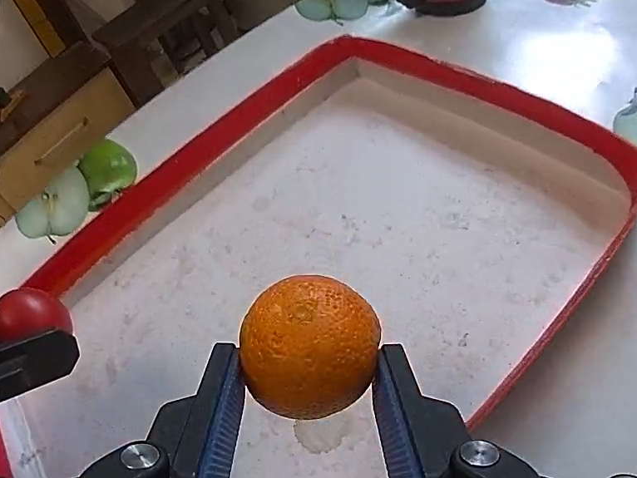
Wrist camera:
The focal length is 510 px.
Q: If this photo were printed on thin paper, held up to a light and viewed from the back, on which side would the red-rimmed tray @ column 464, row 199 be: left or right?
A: left
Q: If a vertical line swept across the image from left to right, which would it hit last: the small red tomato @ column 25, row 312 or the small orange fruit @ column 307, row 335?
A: the small orange fruit
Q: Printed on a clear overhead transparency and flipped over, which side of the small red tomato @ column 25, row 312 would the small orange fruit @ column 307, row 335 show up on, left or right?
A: left
